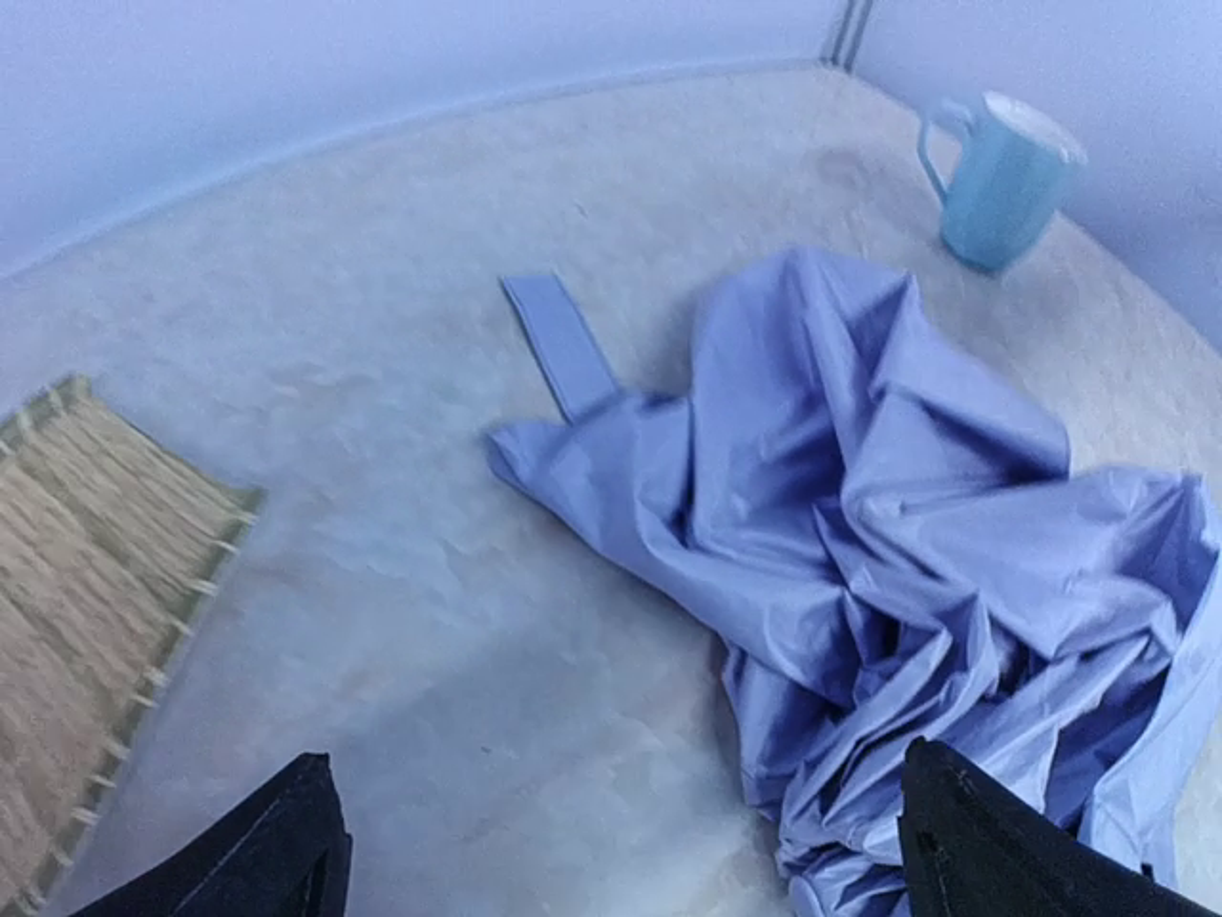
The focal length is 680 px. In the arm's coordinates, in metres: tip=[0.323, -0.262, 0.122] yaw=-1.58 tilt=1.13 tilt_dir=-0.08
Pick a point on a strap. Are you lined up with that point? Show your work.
Strap: pixel (569, 358)
Spot straight below the gripper: (566, 855)
Offset right in the picture ≈ -0.005 m
Offset up in the picture ≈ 0.209 m
Picture right, in the arm's axes = (cos(yaw), sin(yaw)) = (cos(-1.58), sin(-1.58)) = (-0.009, -1.000)
Picture up, in the arm's axes = (-sin(yaw), cos(yaw)) = (1.000, -0.009)
Move = offset right × picture right + offset up × picture up = -0.005 × (-0.009, -1.000) + 0.209 × (1.000, -0.009) = (0.209, 0.003) m
Target = tip + move = (0.323, -0.262) + (0.209, 0.003) = (0.532, -0.259) m
Distance to move = √(0.209² + 0.003²) = 0.209 m
Lined up (within 0.02 m)? 0.209 ≥ 0.02, so no
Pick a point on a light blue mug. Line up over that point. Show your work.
Light blue mug: pixel (1020, 161)
Spot straight below the gripper: (566, 855)
Offset right in the picture ≈ 0.263 m
Offset up in the picture ≈ 0.339 m
Picture right, in the arm's axes = (cos(yaw), sin(yaw)) = (cos(-1.58), sin(-1.58)) = (-0.009, -1.000)
Picture up, in the arm's axes = (-sin(yaw), cos(yaw)) = (1.000, -0.009)
Move = offset right × picture right + offset up × picture up = 0.263 × (-0.009, -1.000) + 0.339 × (1.000, -0.009) = (0.337, -0.266) m
Target = tip + move = (0.323, -0.262) + (0.337, -0.266) = (0.660, -0.528) m
Distance to move = √(0.337² + (-0.266)²) = 0.429 m
Lined up before the move (within 0.02 m)? 0.429 ≥ 0.02, so no
